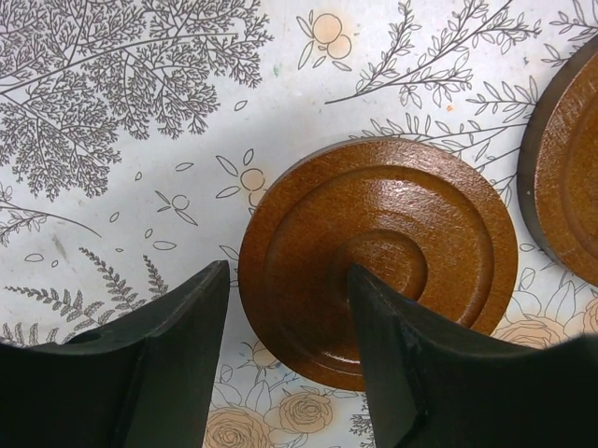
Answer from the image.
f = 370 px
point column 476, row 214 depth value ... 14 cm
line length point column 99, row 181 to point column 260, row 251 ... 7 cm
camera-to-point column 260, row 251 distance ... 14 cm
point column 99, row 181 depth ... 15 cm
